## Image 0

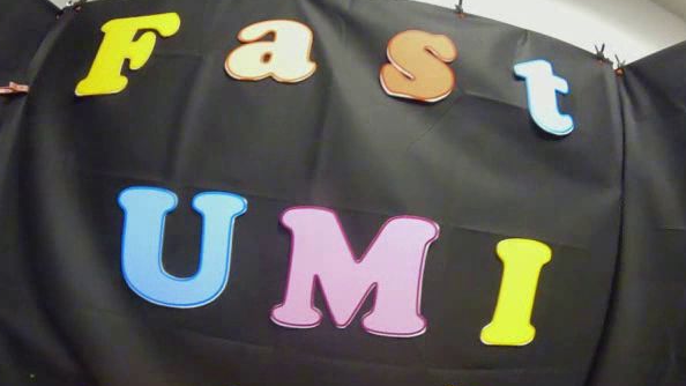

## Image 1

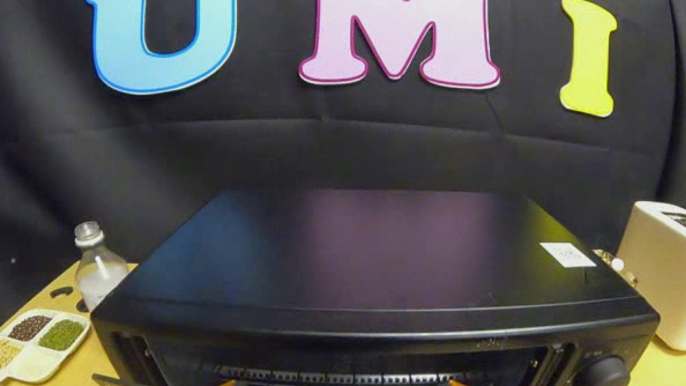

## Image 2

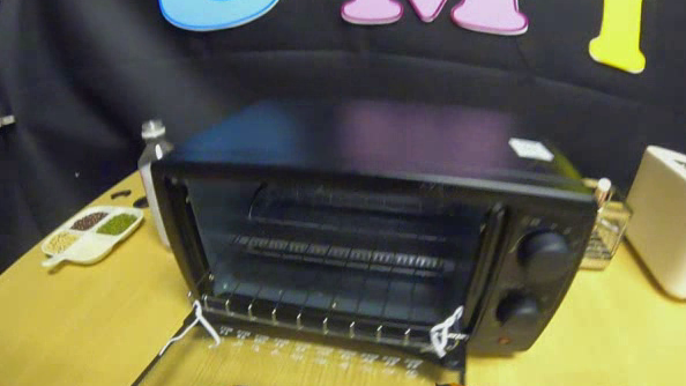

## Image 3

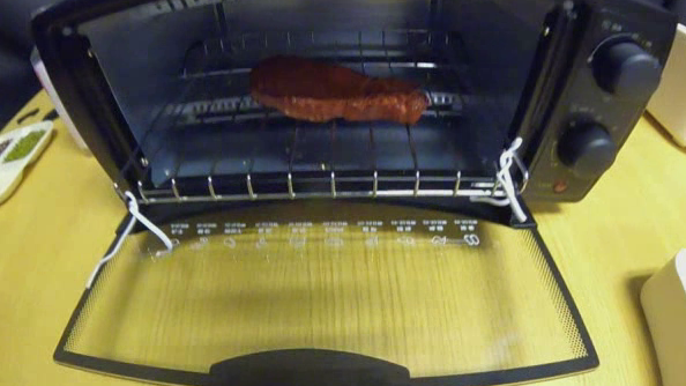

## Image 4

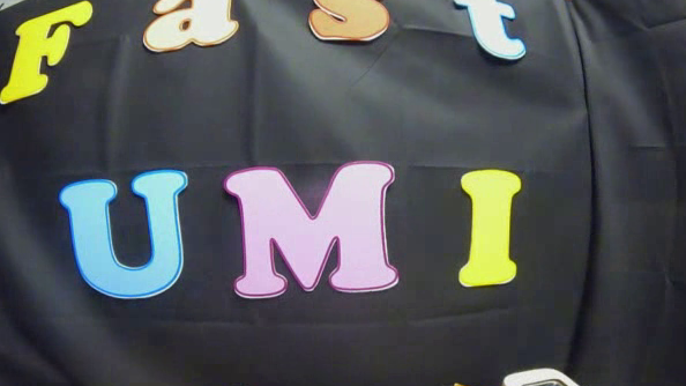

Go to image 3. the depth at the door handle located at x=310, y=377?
167 mm
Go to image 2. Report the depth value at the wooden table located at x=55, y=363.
277 mm
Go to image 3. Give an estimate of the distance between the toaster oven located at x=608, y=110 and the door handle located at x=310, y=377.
229 mm
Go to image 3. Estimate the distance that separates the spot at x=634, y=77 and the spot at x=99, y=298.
348 mm
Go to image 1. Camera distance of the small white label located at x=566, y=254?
220 mm
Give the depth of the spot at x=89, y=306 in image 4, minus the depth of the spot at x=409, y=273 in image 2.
326 mm
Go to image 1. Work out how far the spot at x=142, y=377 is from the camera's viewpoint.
184 mm
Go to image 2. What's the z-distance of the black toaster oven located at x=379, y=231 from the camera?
413 mm
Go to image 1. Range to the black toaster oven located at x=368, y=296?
183 mm
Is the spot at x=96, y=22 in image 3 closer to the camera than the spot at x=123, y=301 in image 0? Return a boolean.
true
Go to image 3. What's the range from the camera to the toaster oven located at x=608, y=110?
166 mm
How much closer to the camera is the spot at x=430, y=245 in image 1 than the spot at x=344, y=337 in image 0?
534 mm
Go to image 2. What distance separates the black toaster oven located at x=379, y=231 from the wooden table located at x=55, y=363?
406 mm
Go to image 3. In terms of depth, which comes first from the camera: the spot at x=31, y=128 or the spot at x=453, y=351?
the spot at x=453, y=351
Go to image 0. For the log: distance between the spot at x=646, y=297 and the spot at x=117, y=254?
1379 mm
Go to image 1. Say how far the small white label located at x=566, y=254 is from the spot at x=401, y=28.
523 mm
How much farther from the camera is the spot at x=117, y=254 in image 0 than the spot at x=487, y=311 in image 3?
594 mm
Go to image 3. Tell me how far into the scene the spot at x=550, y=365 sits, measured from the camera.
165 mm
